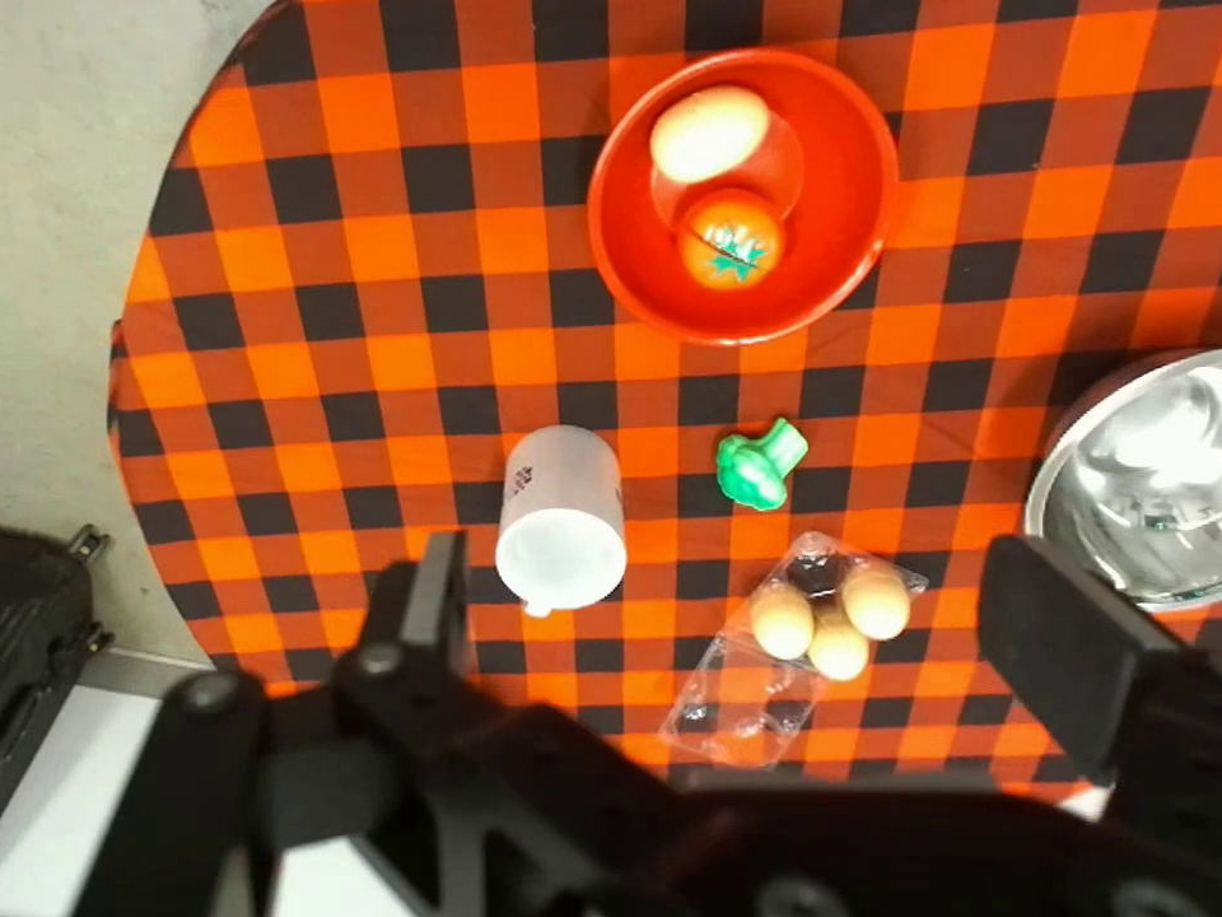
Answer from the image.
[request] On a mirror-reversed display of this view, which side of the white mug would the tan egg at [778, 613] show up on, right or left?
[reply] Left.
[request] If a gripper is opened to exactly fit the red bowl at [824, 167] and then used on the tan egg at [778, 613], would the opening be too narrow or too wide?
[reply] Too wide.
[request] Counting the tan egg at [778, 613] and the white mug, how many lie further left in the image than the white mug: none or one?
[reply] None.
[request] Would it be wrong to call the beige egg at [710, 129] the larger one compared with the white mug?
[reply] Yes.
